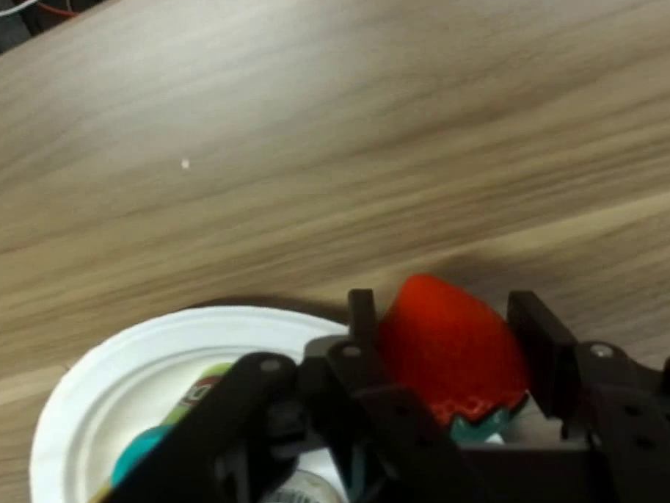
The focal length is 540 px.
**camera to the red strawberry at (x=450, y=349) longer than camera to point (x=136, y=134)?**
No.

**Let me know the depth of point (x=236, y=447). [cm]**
9.5 centimetres.

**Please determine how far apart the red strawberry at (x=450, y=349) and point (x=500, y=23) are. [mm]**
101 millimetres.

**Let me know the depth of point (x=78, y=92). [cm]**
19.8 centimetres.

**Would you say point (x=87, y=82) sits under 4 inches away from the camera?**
No.

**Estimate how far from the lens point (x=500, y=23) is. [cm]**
16.5 centimetres.

